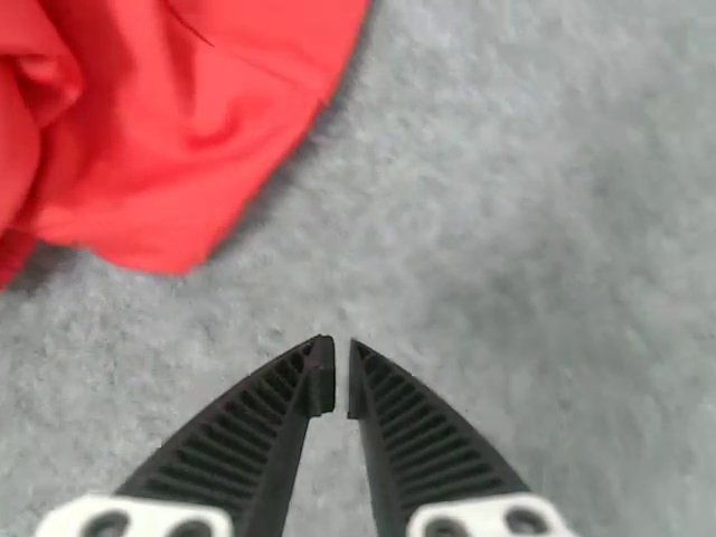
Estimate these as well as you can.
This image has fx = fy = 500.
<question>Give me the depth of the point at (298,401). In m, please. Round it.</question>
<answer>0.11</answer>
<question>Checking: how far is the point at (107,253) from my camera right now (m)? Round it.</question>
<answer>0.18</answer>
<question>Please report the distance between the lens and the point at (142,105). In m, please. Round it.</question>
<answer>0.18</answer>
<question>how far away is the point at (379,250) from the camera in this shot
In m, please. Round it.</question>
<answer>0.20</answer>
